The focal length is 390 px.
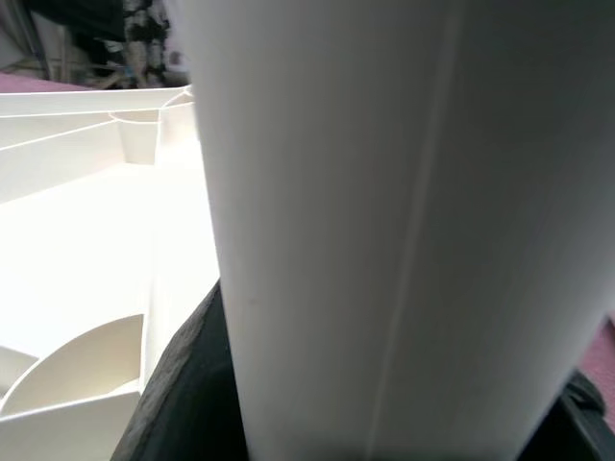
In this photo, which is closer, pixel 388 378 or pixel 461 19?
pixel 461 19

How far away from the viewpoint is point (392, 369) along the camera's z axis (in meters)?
0.061

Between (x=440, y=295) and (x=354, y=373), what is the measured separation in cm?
2.0

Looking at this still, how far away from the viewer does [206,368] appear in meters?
0.061

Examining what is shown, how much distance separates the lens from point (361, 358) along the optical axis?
6.1 centimetres

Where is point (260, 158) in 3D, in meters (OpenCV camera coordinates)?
(-0.007, -0.009, 0.053)

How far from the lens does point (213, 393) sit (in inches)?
2.38

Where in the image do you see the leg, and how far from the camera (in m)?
(384, 211), 0.050 m

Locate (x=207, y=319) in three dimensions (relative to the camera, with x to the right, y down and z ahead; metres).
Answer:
(-0.018, 0.017, 0.068)

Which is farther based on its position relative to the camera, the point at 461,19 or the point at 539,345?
the point at 539,345

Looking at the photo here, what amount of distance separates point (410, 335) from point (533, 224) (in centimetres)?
2.3

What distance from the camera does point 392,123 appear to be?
0.045 metres

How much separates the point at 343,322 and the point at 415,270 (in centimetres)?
1.4

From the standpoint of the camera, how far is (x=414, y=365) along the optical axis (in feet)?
0.199

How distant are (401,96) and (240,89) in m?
0.020

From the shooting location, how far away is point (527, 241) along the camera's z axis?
51mm

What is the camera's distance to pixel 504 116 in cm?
4.4

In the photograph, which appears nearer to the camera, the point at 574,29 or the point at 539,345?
the point at 574,29
